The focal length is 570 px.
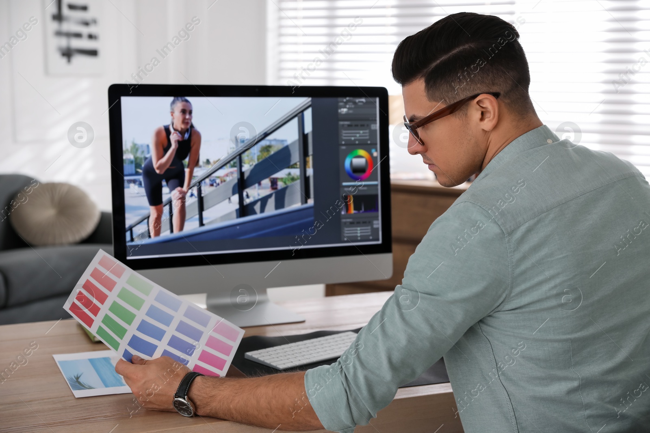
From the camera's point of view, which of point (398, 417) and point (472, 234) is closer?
point (472, 234)

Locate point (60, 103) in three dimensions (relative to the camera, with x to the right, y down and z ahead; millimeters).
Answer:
(-1735, -744, 3760)

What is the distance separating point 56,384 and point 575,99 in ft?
8.60

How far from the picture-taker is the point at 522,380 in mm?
853

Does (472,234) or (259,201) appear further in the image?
(259,201)

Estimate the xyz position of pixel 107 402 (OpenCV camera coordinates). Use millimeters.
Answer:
(-385, 330, 1013)

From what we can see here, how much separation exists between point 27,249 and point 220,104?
2158mm

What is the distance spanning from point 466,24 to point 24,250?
111 inches

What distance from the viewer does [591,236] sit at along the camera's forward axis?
2.77 feet

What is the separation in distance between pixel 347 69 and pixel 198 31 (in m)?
1.09

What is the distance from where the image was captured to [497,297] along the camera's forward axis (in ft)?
2.73

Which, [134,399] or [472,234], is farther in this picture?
[134,399]

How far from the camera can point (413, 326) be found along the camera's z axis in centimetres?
83

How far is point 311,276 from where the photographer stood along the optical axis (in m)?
1.52

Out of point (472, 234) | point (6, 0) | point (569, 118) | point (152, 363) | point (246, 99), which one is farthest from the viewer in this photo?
point (6, 0)

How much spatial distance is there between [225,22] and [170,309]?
335 cm

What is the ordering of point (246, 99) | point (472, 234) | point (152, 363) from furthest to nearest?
point (246, 99)
point (152, 363)
point (472, 234)

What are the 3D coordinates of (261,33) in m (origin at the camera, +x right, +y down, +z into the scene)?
(-0.45, -1.30, 4.07)

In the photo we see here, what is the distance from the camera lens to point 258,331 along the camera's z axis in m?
1.41

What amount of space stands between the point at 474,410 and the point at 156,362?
1.81ft

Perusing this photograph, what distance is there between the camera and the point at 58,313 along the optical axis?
2.98 meters

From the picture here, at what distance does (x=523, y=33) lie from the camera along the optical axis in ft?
9.66

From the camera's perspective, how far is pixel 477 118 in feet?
3.15
